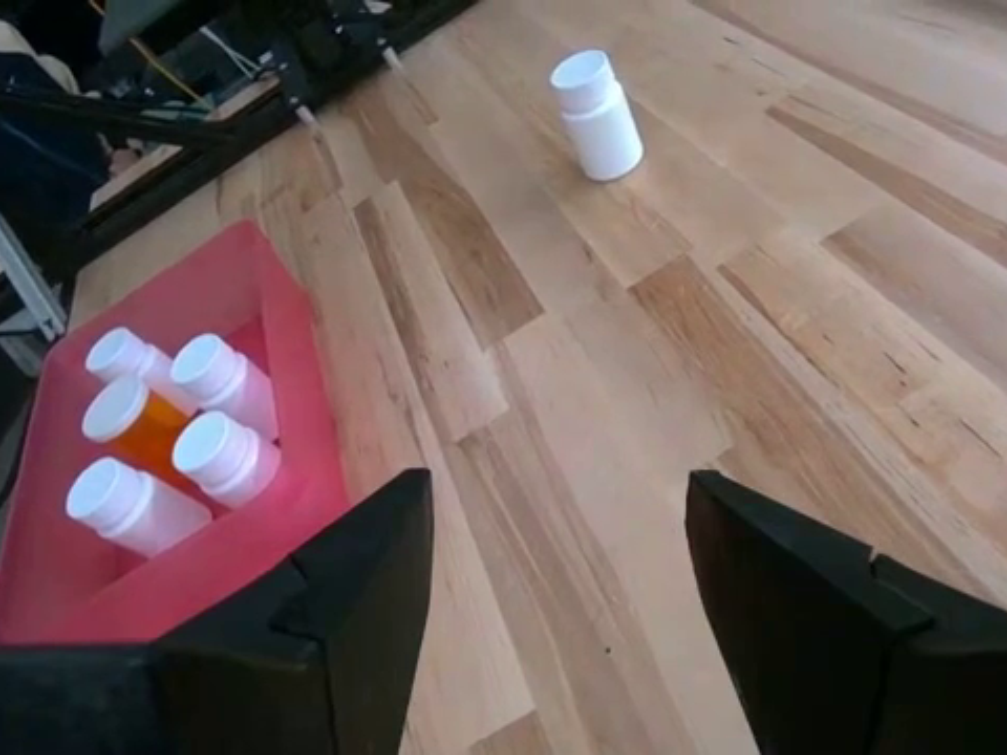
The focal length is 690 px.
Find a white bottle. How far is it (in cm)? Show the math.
Position in the image: (126, 504)
Edges: (119, 544), (154, 479)
Span in pixels = sqrt((154 - 119)^2 + (544 - 479)^2) = 74 px
Actual span: about 3.8 cm
Distance from the camera = focal length * actual span / span in pixels = 690 * 3.8 / 74 = 35.4 cm
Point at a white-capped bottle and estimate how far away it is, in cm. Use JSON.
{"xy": [122, 355], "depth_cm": 42.7}
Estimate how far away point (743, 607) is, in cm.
8.6
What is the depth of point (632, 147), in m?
0.429
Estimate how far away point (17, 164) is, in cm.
70.6
